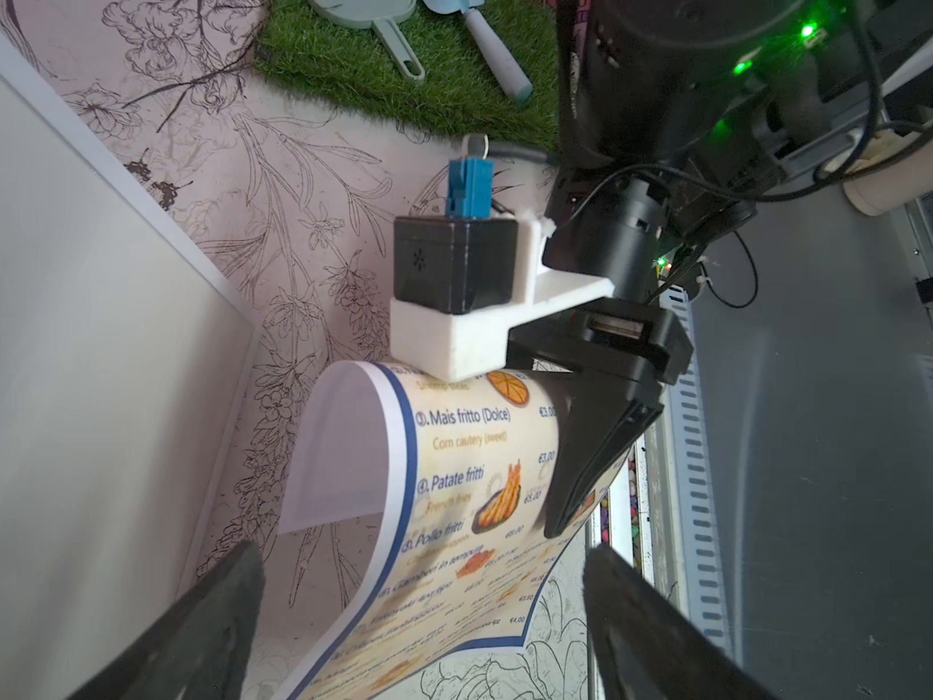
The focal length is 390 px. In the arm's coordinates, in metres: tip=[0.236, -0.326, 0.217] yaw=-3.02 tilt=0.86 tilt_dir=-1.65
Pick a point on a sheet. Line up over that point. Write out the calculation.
Sheet: at (467, 473)
Where the gripper would land: (410, 555)
Error right in the image ≈ 0.019 m
Error up in the image ≈ 0.022 m
Image right, in the arm's axes = (cos(yaw), sin(yaw)) = (cos(-3.02), sin(-3.02)) = (-0.993, -0.121)
Image up, in the arm's axes = (-sin(yaw), cos(yaw)) = (0.121, -0.993)
Move = error right × image right + error up × image up = 0.019 × (-0.993, -0.121) + 0.022 × (0.121, -0.993) = (-0.016, -0.024) m
Goal = tip + move = (0.236, -0.326) + (-0.016, -0.024) = (0.220, -0.350) m
Length of the move = √((-0.016)² + (-0.024)²) = 0.029 m
Lined up already (within 0.02 m)? 0.029 ≥ 0.02, so no
